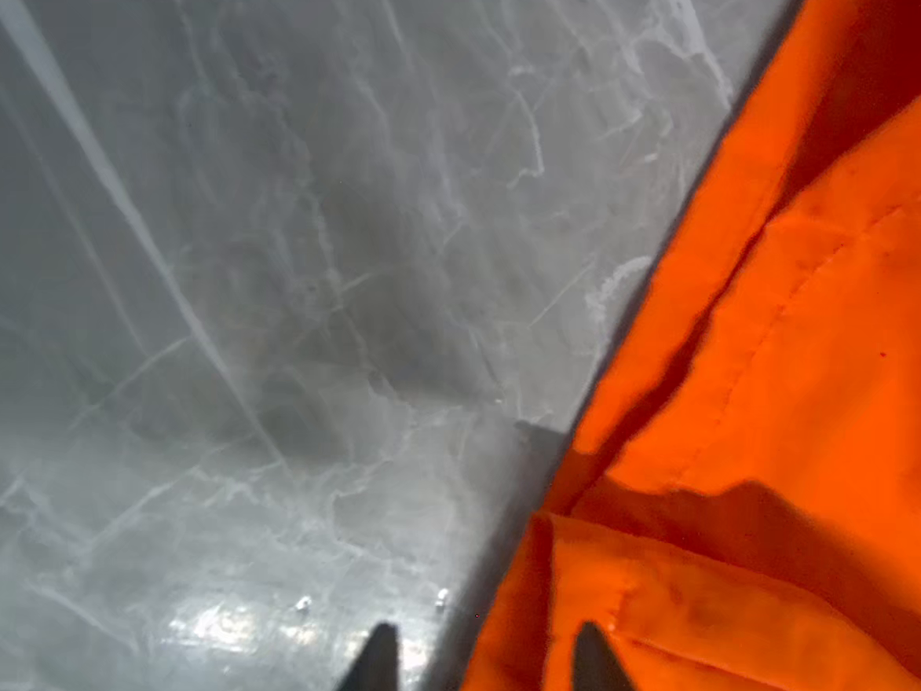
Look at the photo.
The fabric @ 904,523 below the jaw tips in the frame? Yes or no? no
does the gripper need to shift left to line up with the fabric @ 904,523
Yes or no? no
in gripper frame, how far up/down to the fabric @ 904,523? down: 1.3 in
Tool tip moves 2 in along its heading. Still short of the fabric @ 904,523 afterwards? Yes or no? yes
